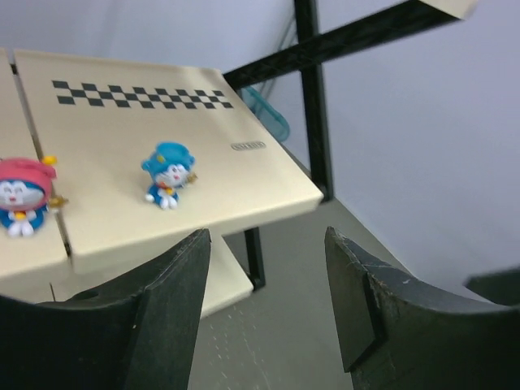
[request] How far to go forward till I'm level with the blue toy at (168,173) in meters?
[reply] roughly 0.070 meters
[request] Does the blue toy at (168,173) appear on the right-hand side relative to the gripper? (yes/no)
[reply] no
